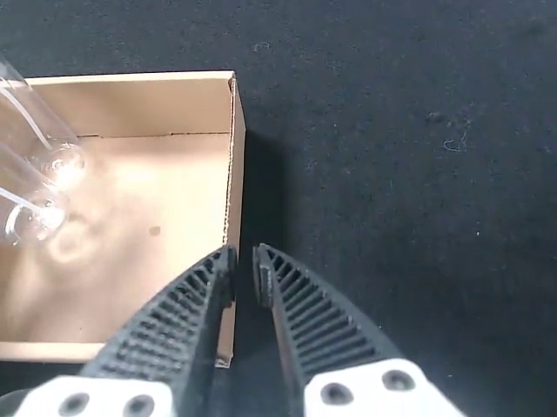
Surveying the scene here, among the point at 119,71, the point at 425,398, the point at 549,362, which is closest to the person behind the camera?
the point at 425,398

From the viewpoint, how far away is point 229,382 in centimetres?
19.9

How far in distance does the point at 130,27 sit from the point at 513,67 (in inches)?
11.14

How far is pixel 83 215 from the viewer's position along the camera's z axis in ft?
0.802

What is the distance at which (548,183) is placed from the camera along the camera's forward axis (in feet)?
0.735

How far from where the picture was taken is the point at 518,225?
8.49 inches

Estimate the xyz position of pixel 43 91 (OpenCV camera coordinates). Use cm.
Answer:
(-13.3, -6.5, 23.0)

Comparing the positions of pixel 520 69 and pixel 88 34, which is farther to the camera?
pixel 88 34

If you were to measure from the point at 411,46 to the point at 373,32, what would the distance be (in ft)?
0.096

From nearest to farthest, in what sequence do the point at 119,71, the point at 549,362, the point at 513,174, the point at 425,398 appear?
the point at 425,398 < the point at 549,362 < the point at 513,174 < the point at 119,71

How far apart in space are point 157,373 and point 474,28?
0.302 metres

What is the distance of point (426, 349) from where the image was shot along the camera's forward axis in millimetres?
195

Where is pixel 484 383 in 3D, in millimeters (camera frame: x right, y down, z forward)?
(99, 85, 186)

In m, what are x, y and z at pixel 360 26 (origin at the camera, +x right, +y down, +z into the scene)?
(0.064, -0.130, 0.292)

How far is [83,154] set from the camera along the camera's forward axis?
263 mm

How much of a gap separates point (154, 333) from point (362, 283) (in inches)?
5.50

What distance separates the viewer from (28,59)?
0.314m

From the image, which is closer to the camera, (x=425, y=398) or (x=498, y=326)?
(x=425, y=398)

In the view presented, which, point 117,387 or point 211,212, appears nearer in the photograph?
point 117,387

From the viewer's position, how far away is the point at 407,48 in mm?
278

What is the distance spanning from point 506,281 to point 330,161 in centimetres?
11.5

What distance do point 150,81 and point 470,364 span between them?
8.63 inches

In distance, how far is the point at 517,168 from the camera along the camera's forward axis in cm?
23.0
